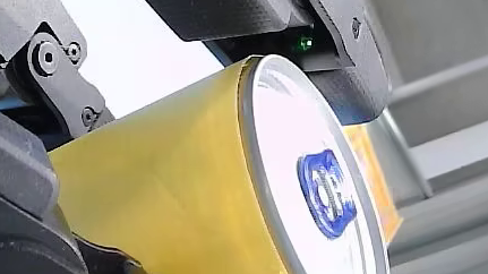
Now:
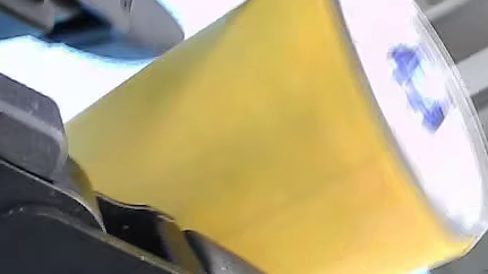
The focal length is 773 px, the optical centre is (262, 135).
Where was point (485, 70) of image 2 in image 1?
[449, 155]
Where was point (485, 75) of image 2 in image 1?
[448, 159]
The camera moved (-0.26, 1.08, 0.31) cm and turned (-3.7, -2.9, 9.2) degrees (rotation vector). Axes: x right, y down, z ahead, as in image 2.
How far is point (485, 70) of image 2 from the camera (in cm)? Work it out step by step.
Same point in image 1: (449, 155)
Lens distortion: too large to triangulate
Estimated depth ≈ 255.2 cm
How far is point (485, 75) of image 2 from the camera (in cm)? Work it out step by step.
Same point in image 1: (448, 159)
Lens distortion: too large to triangulate
Estimated depth ≈ 255.5 cm
